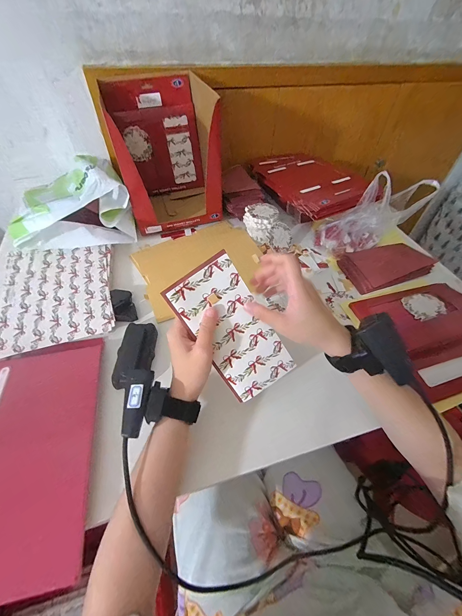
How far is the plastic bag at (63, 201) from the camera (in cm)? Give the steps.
Edges: (7, 228), (136, 228)
True size ≈ 27.5 cm
Size in pixels = 136 − 7 = 129 px
Focal length ≈ 260 px
Depth = focal length × true size ÷ size in pixels = 260 × 27.5 ÷ 129 = 55.4 cm
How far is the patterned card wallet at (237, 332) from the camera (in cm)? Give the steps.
Edges: (191, 271), (271, 385)
True size ≈ 17.3 cm
Size in pixels = √((271 − 191)² + (385 − 271)²) = 139 px
Depth = focal length × true size ÷ size in pixels = 260 × 17.3 ÷ 139 = 32.4 cm
